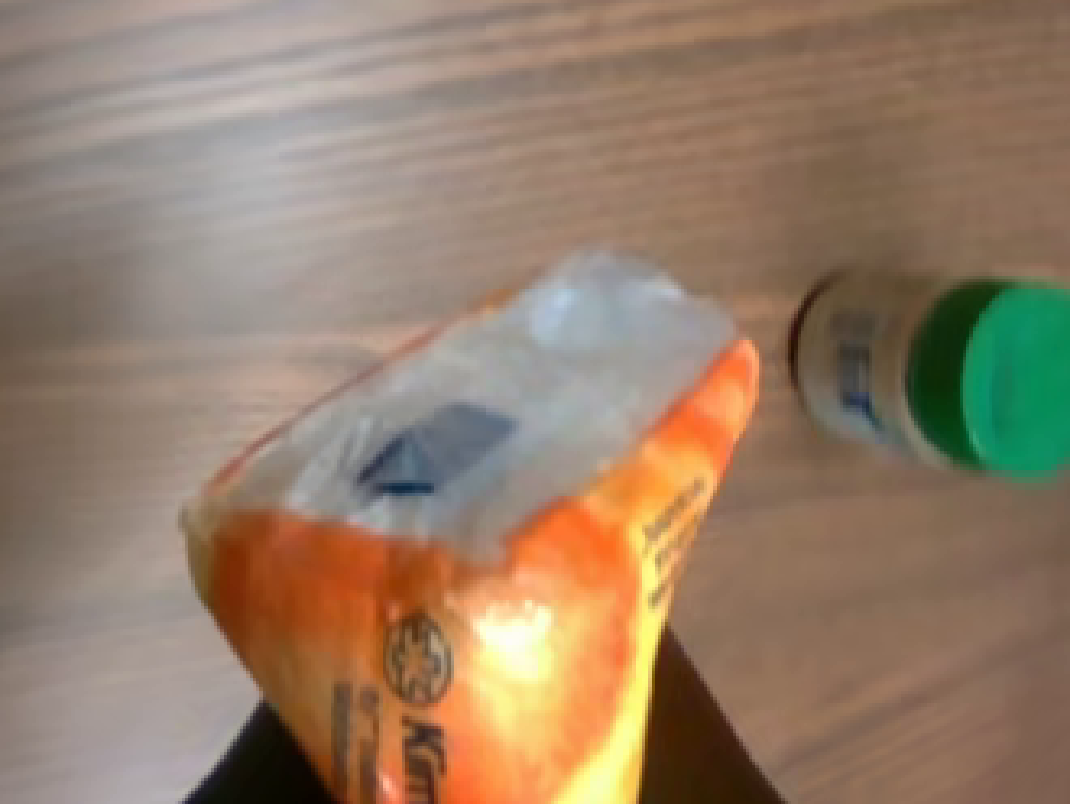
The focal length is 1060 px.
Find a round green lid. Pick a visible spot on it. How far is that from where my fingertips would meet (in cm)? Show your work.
Where the fingertips would meet: pixel (479, 624), depth ≈ 9.5 cm
Round green lid: pixel (1010, 358), depth ≈ 33.9 cm
Forward = object depth − fingertip depth = 33.9 − 9.5 = 24.4 cm
Right of the fingertips ≈ 16.9 cm
Down from the fingertips ≈ 0.1 cm
Total distance = √(forward² + right² + down²) = √(24.4² + 16.9² + 0.1²) = 29.7 cm
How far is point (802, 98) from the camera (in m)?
0.41
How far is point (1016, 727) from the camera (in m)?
0.47
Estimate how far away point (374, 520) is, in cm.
6.3
